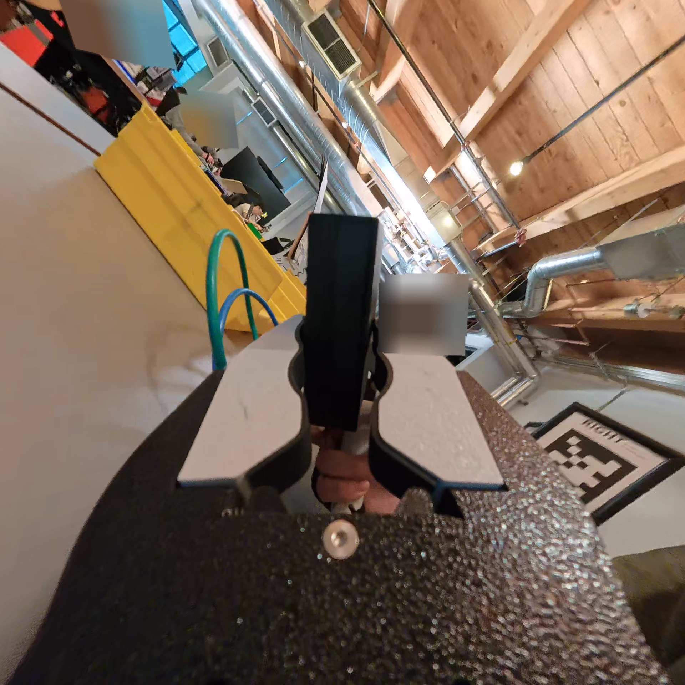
- For this image, is point (316, 303) less than 5 centimetres away from the camera?
- no
- Point (475, 368) and point (177, 327): which of them is farther from the lens?
- point (475, 368)
- Compute the norm of the vector from point (475, 368) to point (316, 303). [centimetres] Don't use digits.
- four hundred fifty-three centimetres
- Depth comparison between point (555, 369) and point (21, 407): which is farther?
- point (555, 369)
- Estimate the camera's range to point (349, 96). [centimetres] Don't use digits.
- three hundred thirty-nine centimetres
- the depth at point (20, 471) in centimetres? Don't use digits.
- ten centimetres
